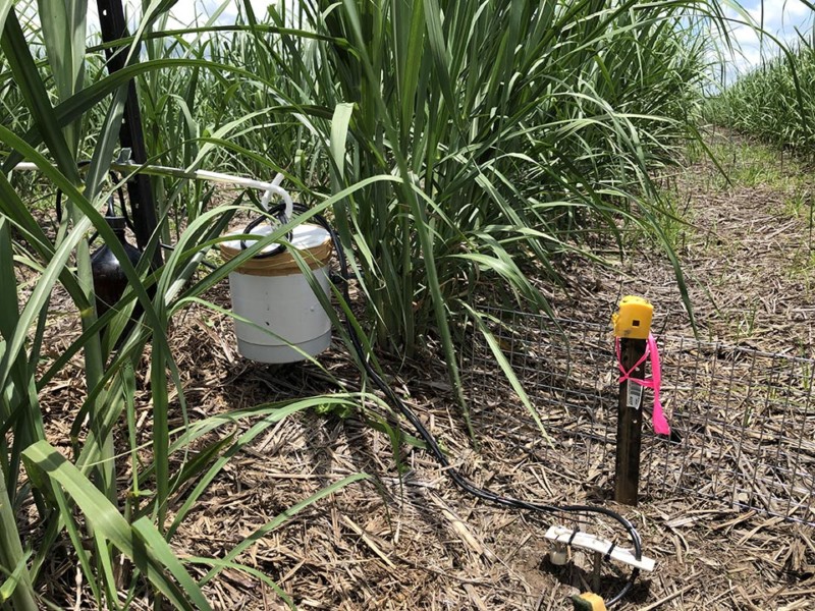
Q: distance between pixel (x=726, y=447) and the metal pole in ground near (x=630, y=394) in feet? Tell me briefly.
About 1.3 ft, straight-line.
Distance to the white plastic bucket near (x=281, y=298) exceeds distance to the white pipe connector near (x=202, y=175) by how much in feet? Tell me briefly.
Roughly 1.4 ft.
Give me the depth of the metal pole in ground near (x=630, y=394). Report lengths in feet. Tell me briefly.
Estimated at 7.5 ft.
i need the depth for the tan tape around bucket near (x=280, y=260)
Report lengths in feet. Tell me briefly.
Roughly 7.6 ft from the viewpoint.
Judging from the image, how far is the white pipe connector near (x=202, y=175) from the white plastic bucket near (x=281, y=298) in feet? Answer in a sentence.
I'd say 1.6 ft.
Camera-to-pixel (x=403, y=503) range in feet? Tell me briefly.
Maybe 7.6 ft.
Depth estimate for pixel (x=195, y=400), please. Report lengths in feet. Tell me briefly.
Maybe 8.0 ft.
